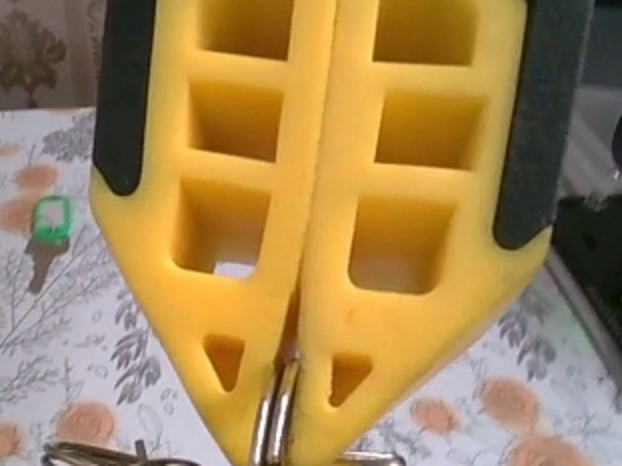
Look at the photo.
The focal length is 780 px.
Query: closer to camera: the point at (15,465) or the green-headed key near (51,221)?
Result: the point at (15,465)
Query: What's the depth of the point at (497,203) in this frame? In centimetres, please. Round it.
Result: 8 centimetres
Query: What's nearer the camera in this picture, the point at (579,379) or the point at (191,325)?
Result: the point at (191,325)
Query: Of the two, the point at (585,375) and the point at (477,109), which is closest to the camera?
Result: the point at (477,109)
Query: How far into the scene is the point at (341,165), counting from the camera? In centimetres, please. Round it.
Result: 8 centimetres
